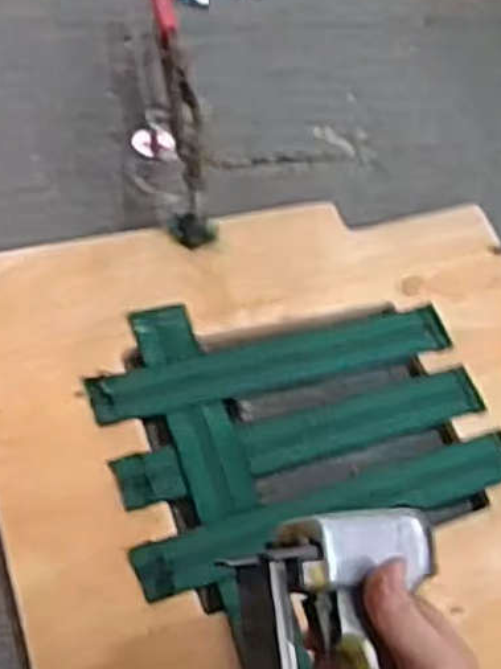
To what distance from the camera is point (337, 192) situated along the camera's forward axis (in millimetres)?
898

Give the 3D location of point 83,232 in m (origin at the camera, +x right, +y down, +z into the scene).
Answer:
(-0.147, -0.087, 0.856)

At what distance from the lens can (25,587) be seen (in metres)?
0.632

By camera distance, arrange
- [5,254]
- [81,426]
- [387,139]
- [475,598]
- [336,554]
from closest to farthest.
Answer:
1. [336,554]
2. [475,598]
3. [81,426]
4. [5,254]
5. [387,139]

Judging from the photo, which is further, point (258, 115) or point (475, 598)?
point (258, 115)

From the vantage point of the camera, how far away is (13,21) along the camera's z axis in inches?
39.87

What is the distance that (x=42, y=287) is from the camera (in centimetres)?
79.8

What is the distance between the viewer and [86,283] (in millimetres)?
805

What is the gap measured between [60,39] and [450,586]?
677mm

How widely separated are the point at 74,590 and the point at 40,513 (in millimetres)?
65

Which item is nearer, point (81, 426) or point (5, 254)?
point (81, 426)

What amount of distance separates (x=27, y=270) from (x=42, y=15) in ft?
1.111

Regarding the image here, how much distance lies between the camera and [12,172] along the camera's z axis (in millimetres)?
901

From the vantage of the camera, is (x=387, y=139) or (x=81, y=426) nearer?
(x=81, y=426)

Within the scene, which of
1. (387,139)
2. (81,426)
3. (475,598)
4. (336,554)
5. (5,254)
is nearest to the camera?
(336,554)

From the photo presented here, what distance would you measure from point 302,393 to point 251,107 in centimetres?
34.4

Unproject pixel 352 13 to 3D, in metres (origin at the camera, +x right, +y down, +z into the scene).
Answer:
(0.111, -0.337, 1.060)

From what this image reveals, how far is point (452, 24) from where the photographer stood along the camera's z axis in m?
1.051

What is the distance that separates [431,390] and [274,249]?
0.611 ft

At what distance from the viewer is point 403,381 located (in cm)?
75.6

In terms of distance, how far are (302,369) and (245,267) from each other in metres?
0.109

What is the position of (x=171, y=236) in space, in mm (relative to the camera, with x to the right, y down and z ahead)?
(-68, -83, 839)

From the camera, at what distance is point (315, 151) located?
928 millimetres
